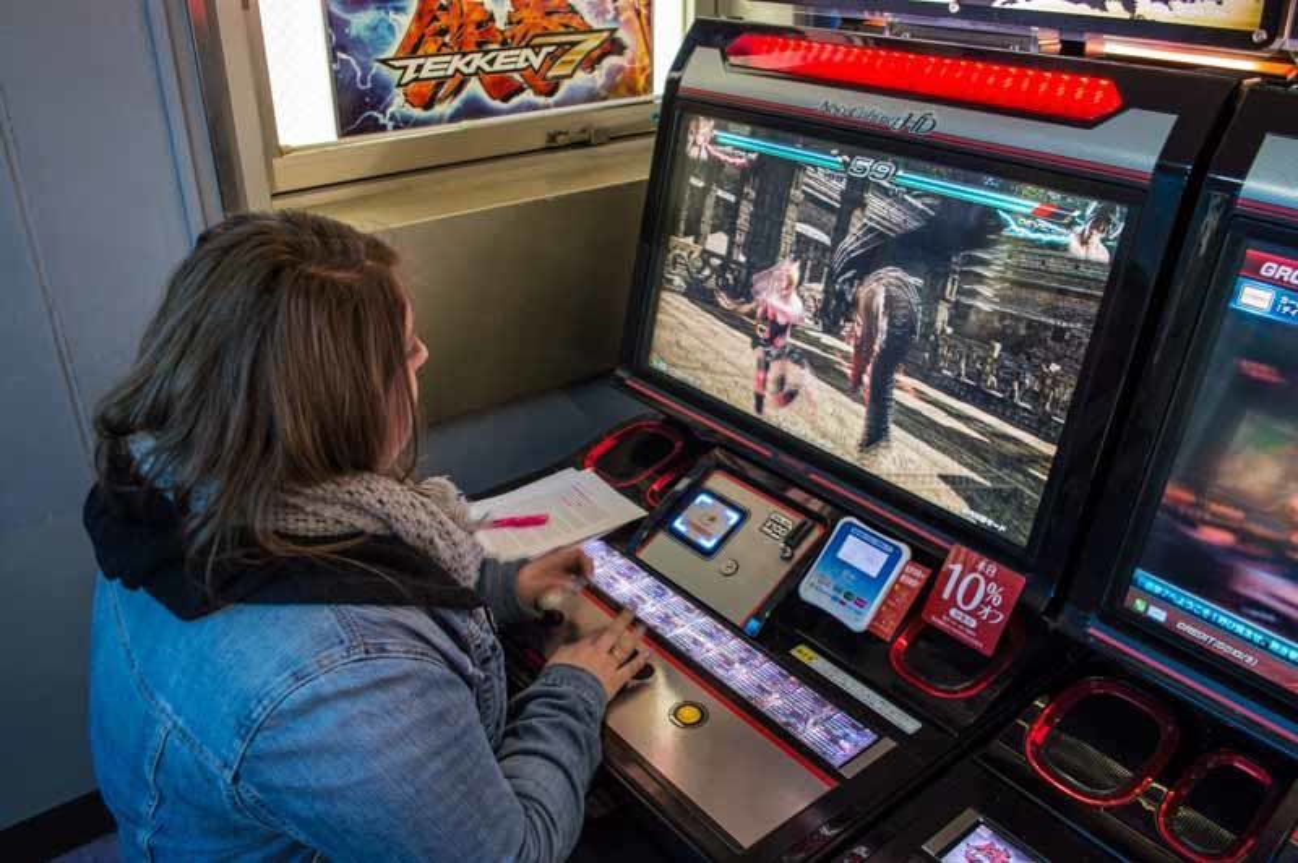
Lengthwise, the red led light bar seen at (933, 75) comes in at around 0.52 metres.
